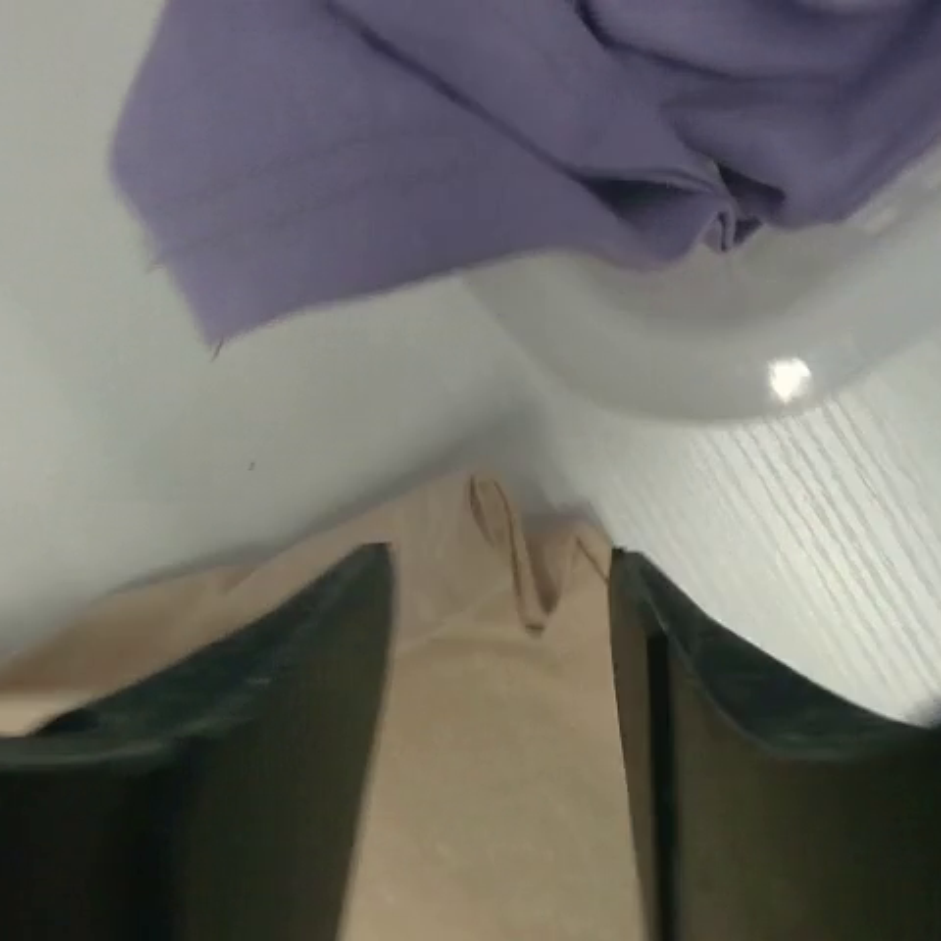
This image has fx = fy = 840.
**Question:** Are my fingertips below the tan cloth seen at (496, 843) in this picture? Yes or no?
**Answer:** No.

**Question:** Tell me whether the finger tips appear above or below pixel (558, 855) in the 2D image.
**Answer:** Above.

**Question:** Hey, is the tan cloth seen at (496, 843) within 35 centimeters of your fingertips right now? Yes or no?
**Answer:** Yes.

